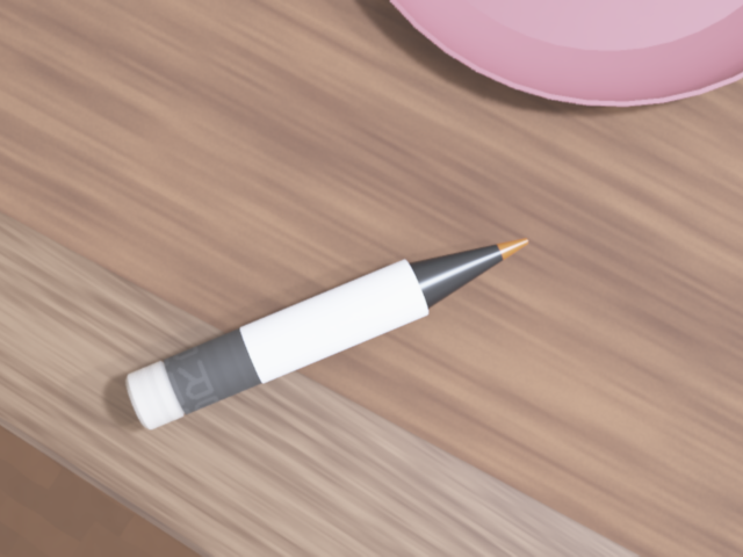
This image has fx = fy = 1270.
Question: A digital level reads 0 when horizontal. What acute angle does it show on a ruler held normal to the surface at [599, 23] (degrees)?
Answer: approximately 90 degrees

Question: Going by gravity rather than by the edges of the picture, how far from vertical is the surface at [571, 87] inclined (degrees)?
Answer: approximately 61 degrees

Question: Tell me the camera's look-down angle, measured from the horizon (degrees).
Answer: approximately 86 degrees

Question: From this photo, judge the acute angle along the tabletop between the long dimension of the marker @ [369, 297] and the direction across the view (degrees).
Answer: approximately 23 degrees

